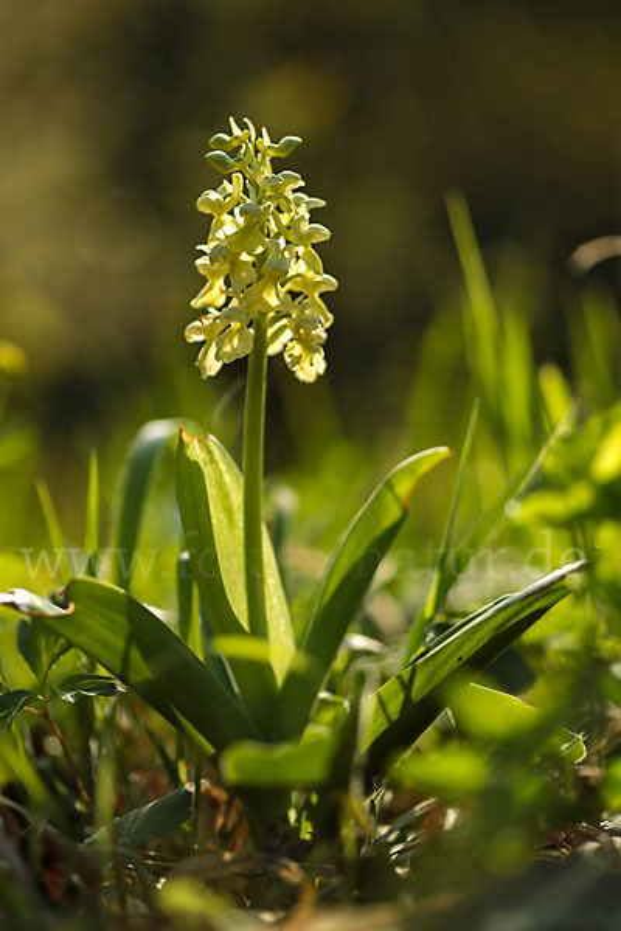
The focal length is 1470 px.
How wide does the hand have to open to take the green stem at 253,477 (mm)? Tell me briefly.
roughly 4 mm

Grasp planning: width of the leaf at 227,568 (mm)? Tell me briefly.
22 mm or so.

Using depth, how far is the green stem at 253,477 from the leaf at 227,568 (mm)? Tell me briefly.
Estimated: 29 mm.

